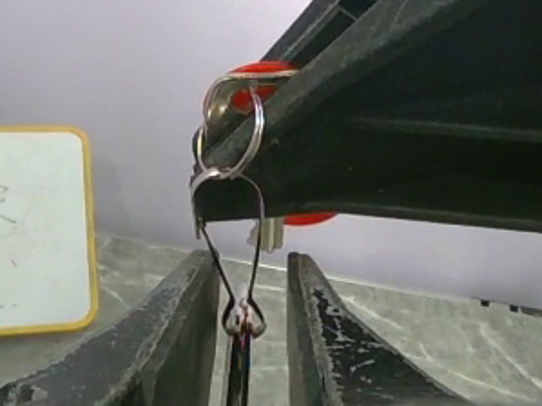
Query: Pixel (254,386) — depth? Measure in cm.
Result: ~57.5 cm.
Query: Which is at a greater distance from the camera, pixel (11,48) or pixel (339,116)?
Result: Pixel (11,48).
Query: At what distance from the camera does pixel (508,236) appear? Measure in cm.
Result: ~74.1 cm.
